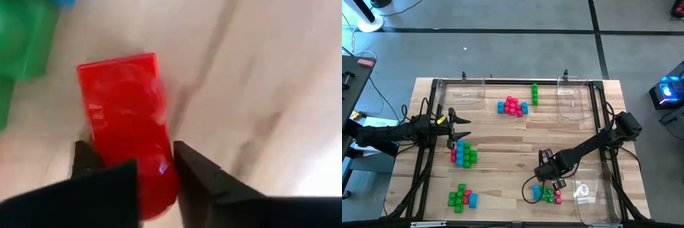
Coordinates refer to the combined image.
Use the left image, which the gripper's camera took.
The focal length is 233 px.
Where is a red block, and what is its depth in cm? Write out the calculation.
Pixel: (126, 117)
Opposite edges: (116, 58), (151, 219)
Span in pixels = sqrt((151 - 116)**2 + (219 - 58)**2) = 165 px
Physical span ~ 6.3 cm
Distance = focal length * physical span / span in pixels = 233 * 6.3 / 165 = 8.9 cm
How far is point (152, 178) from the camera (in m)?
0.087
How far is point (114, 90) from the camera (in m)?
0.090
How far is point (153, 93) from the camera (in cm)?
9.1
